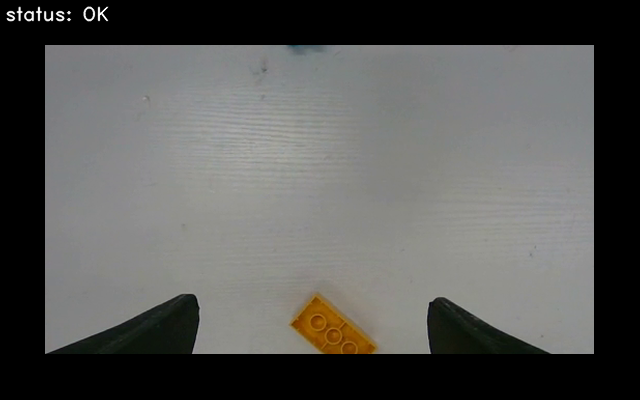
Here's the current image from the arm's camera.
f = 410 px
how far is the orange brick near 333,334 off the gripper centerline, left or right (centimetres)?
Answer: Right by 1.2 centimetres
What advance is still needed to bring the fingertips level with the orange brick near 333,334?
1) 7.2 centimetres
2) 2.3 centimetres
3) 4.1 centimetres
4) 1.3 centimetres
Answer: 1
